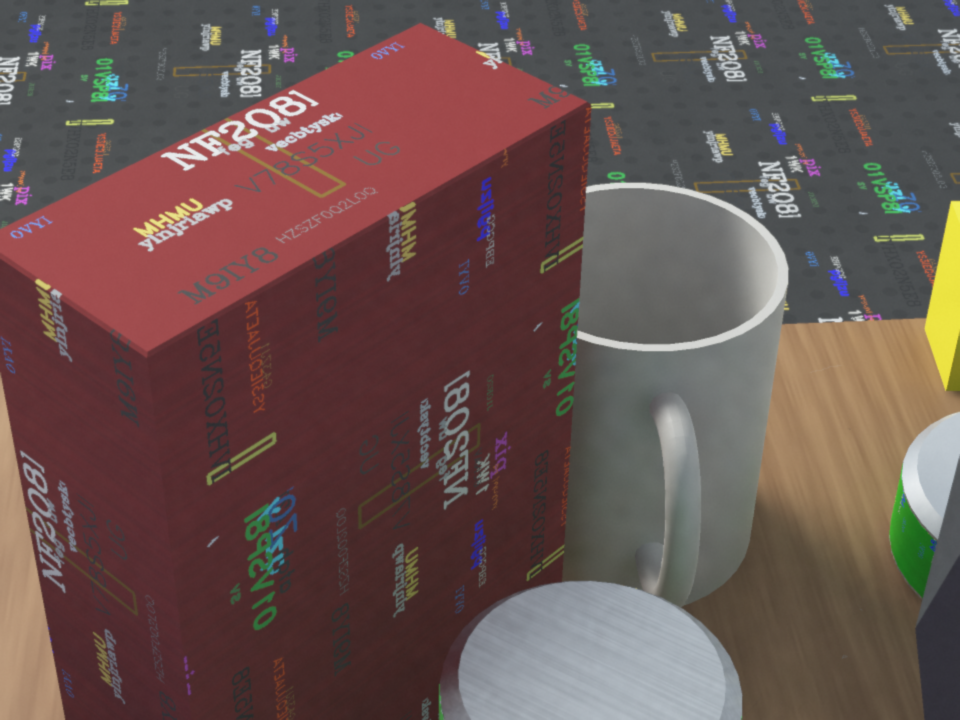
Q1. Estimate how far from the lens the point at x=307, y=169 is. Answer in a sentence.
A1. The point at x=307, y=169 appears at a camera distance of 16.9 inches.

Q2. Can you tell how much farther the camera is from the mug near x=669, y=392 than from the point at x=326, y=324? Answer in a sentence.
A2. With the point at x=326, y=324 set to zero depth, the mug near x=669, y=392 sits at 4.5 inches.

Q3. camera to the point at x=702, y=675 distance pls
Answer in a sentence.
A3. The range from the camera to the point at x=702, y=675 is 15.9 inches.

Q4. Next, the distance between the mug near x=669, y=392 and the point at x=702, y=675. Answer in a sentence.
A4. The mug near x=669, y=392 and the point at x=702, y=675 are 5.5 inches apart.

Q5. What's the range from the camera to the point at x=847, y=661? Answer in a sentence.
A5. From the look of it, the point at x=847, y=661 is 22.4 inches from the camera.

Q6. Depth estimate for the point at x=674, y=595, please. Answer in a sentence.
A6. The camera sees the point at x=674, y=595 at a depth of 20.9 inches.

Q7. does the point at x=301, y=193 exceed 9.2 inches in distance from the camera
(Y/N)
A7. Y

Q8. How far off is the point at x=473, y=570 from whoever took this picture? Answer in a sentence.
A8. From where the picture was taken, the point at x=473, y=570 is about 20.2 inches away.

